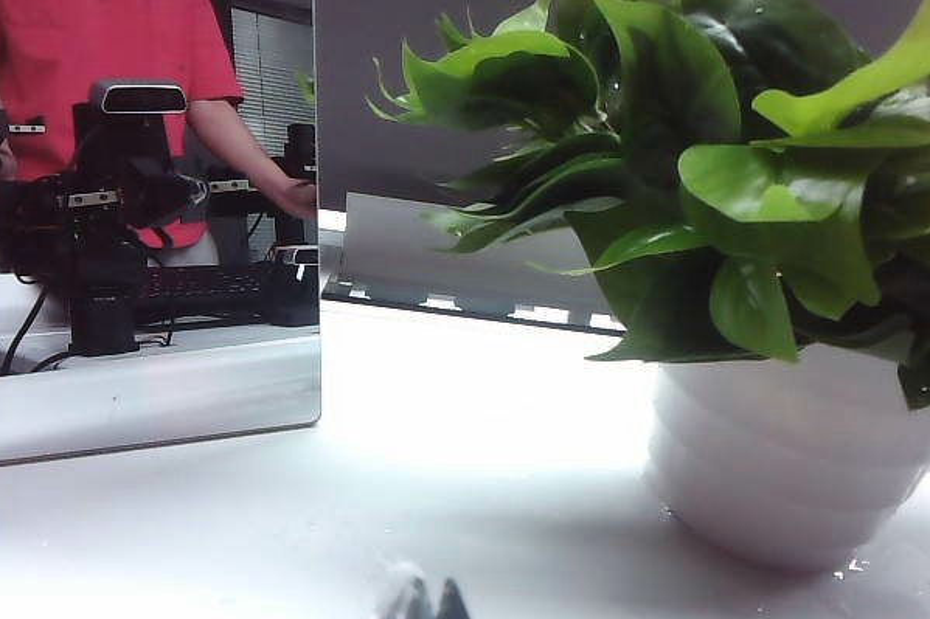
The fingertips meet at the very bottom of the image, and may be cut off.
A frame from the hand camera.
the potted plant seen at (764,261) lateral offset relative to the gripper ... 0.089m right
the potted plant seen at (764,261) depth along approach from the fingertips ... 0.133m
